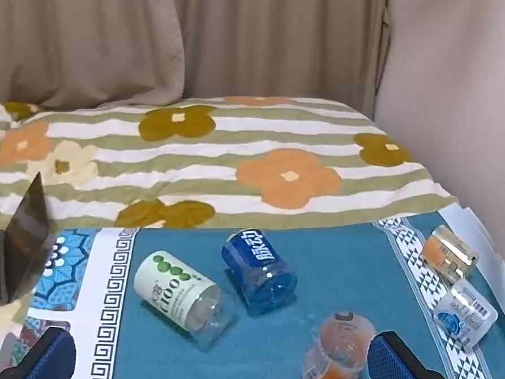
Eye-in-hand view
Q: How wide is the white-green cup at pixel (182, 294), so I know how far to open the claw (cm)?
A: I'd put it at 6.2 centimetres.
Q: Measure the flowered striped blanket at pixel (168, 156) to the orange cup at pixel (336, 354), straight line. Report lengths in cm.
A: 83.4 centimetres
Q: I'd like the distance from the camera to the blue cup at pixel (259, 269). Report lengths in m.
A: It's about 0.380 metres away.
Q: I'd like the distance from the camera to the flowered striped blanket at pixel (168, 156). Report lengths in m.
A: Its depth is about 0.998 metres.
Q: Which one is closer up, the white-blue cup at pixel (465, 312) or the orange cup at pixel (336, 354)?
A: The orange cup is closer.
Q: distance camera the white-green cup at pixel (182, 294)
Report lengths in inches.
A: Somewhere near 14.0 inches.
